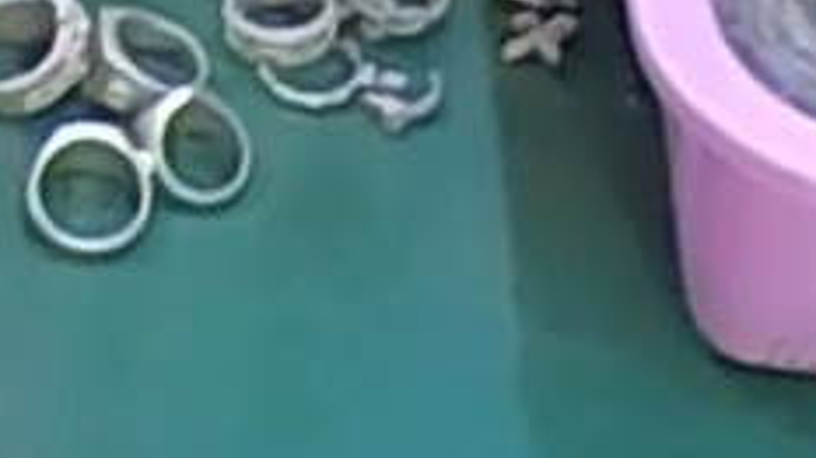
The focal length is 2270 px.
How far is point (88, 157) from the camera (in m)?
0.423
